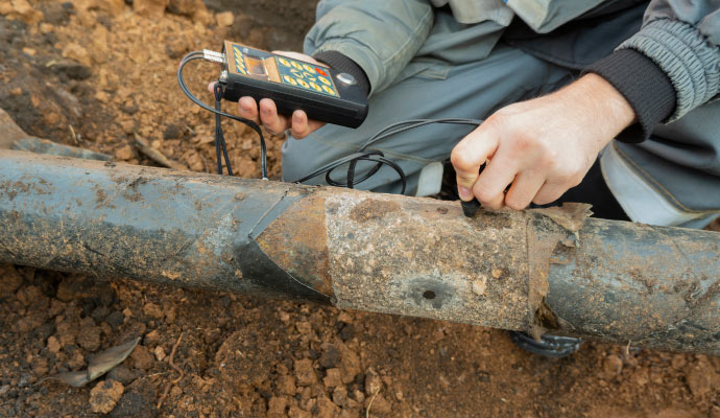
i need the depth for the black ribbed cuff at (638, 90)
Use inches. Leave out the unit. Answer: 24.0
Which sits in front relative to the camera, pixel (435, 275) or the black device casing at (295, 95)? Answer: pixel (435, 275)
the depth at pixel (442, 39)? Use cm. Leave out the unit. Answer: 87.8
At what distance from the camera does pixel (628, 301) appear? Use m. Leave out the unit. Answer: 0.581
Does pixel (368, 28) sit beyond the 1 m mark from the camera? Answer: no
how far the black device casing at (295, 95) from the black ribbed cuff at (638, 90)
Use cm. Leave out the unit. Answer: 33.6
